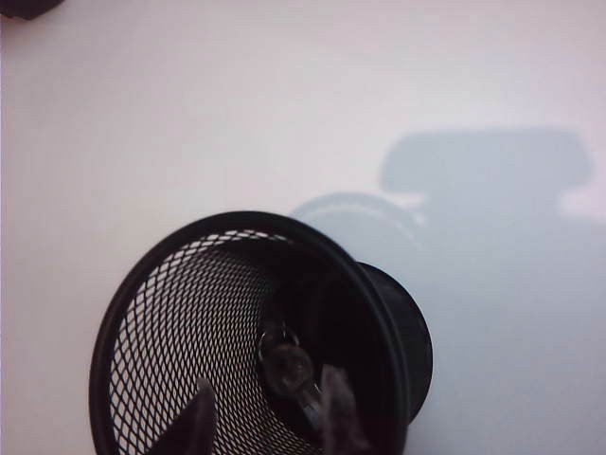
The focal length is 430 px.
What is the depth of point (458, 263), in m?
0.190
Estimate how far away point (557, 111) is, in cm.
18.7
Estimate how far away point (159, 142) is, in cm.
26.8
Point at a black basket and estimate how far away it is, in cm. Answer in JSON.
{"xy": [211, 331], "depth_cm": 17.0}
